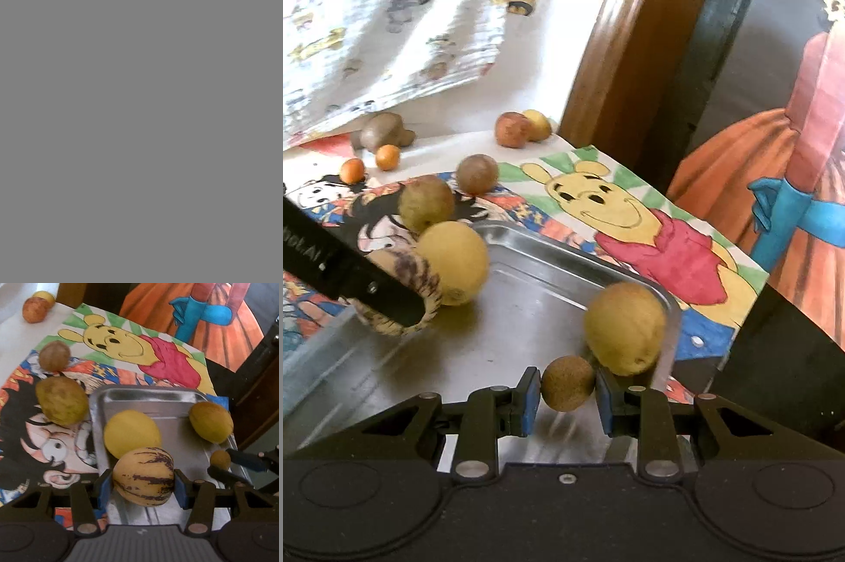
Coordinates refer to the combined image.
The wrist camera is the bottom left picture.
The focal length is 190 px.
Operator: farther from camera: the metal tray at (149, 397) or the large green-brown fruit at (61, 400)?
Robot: the metal tray
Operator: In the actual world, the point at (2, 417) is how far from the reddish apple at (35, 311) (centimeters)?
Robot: About 26.0 centimeters apart.
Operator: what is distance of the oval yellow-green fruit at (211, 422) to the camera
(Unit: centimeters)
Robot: The camera is 23.5 centimeters from the oval yellow-green fruit at (211, 422).
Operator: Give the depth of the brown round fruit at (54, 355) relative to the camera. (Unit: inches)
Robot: Maybe 9.2 inches.
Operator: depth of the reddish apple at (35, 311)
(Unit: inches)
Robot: Maybe 11.7 inches.
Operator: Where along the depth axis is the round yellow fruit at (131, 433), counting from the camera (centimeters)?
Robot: I'd estimate 18.0 centimeters.
